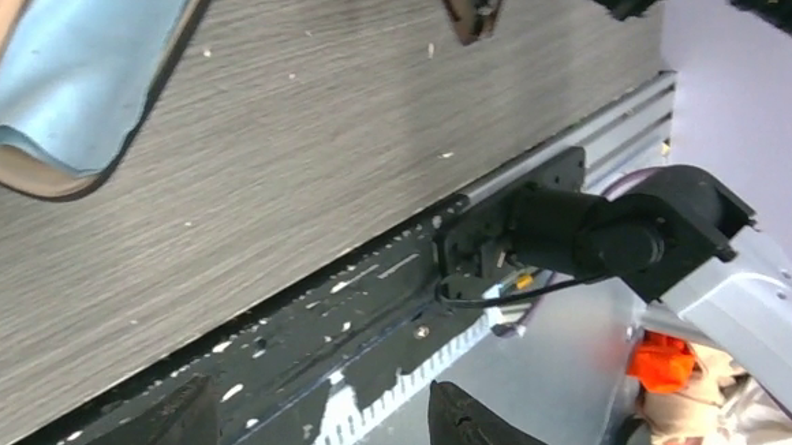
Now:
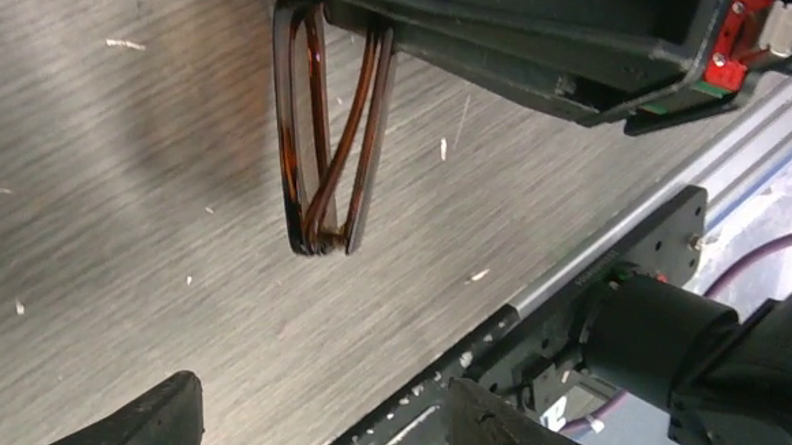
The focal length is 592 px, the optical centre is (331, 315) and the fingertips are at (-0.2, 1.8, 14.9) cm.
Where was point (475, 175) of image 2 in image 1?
[447, 77]
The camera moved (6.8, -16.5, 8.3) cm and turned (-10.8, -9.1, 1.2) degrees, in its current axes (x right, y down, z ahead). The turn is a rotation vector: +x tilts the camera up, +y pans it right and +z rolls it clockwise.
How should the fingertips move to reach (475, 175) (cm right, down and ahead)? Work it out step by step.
Same point in image 1: (447, 77)
Lens distortion: small
With the camera's turn undone = (447, 77) rotated by (10.8, 9.1, -1.2) degrees = (560, -85)
Disparity in y = -85 − 175 = -260 px
Pixels from centre = -85 − 315 = -400 px
Depth = (focal length × move down − pixels from centre × move ahead) ÷ disparity = (592 × (-16.5) − (-400) × 8.3) ÷ (-260) = (-9768 − (-3320)) ÷ (-260) = -6448 ÷ (-260) = 24.8 cm
Right of the camera = (x − centre x) × depth ÷ focal length = (475 − 331) × 24.8 ÷ 592 = 6.0 cm
Down from the camera = (y − centre y) × depth ÷ focal length = (175 − 315) × 24.8 ÷ 592 = -5.9 cm
From the fingertips = (right, down, depth) − fingertips = (6.0, -5.9, 24.8) − (-0.2, 1.8, 14.9) = (6.2, -7.7, 9.9) cm
Between the fingers? no
